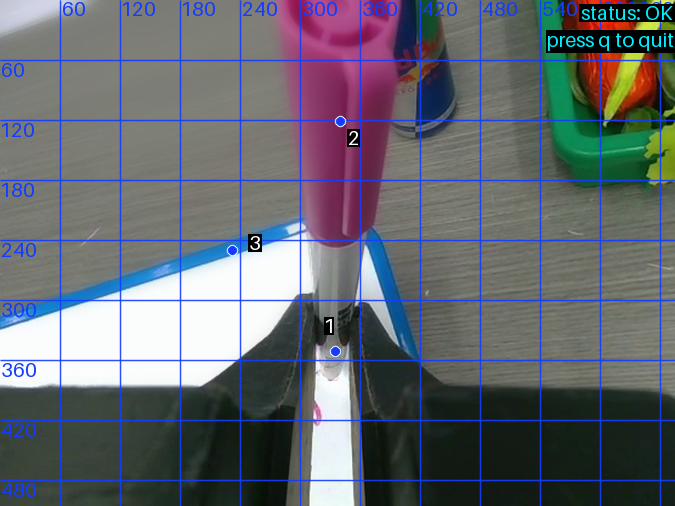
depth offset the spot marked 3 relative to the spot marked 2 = 13.6 centimeters.
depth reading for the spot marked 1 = 14.3 centimeters.
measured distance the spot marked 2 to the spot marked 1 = 9.9 centimeters.
